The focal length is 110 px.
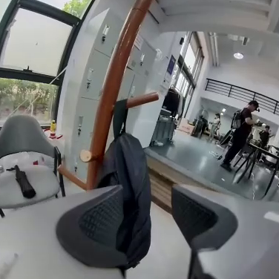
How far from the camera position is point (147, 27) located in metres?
1.445

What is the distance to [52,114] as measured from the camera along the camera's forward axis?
1397 millimetres

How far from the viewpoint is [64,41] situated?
99.7cm

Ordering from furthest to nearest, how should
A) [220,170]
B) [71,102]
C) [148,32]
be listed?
1. [220,170]
2. [148,32]
3. [71,102]

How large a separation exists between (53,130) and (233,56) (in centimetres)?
826.8

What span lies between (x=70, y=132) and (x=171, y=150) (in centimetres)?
194.2

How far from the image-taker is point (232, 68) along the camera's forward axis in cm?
425.3

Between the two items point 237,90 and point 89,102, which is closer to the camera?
point 89,102

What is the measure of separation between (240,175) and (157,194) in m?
2.058

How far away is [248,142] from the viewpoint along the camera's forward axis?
5.770ft

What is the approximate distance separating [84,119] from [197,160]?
86.79 inches

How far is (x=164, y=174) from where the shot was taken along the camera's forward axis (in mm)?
1610

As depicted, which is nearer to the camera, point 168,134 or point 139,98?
point 139,98

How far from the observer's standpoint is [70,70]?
3.493ft

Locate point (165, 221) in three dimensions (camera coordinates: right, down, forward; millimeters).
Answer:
(275, 929, 1093)

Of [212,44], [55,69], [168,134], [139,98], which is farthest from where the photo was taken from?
[212,44]

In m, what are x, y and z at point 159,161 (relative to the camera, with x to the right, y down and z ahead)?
(0.362, 0.398, 1.975)

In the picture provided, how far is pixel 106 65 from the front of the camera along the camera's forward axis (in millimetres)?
945

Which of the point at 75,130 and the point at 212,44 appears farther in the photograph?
the point at 212,44

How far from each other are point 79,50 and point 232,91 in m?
7.000

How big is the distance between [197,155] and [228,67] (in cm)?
591.8

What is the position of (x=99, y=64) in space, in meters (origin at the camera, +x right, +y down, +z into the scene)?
(-0.383, -0.690, 0.893)

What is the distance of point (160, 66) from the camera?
5.431ft
